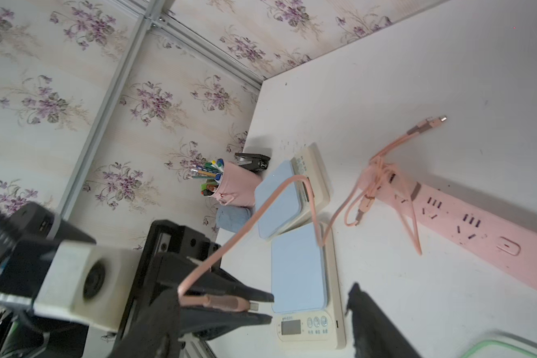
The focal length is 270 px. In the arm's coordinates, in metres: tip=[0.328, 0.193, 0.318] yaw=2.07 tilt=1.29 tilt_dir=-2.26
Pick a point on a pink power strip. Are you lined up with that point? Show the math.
Pink power strip: at (535, 259)
Going straight down, the gripper lands at: (531, 346)
Offset right in the image ≈ 0.036 m
Offset up in the image ≈ 0.060 m
Image right, in the arm's axes = (cos(yaw), sin(yaw)) = (cos(2.07), sin(2.07)) = (-0.479, 0.878)
Image up, in the arm's axes = (-sin(yaw), cos(yaw)) = (-0.878, -0.479)
Move = offset right · image right + offset up · image up = 0.036 · (-0.479, 0.878) + 0.060 · (-0.878, -0.479) = (-0.070, 0.003) m
Target = tip + move = (0.328, 0.193) + (-0.070, 0.003) = (0.258, 0.196) m
Distance to move = √((-0.070)² + 0.003²) = 0.070 m
Lined up (within 0.02 m)? 0.070 ≥ 0.02, so no
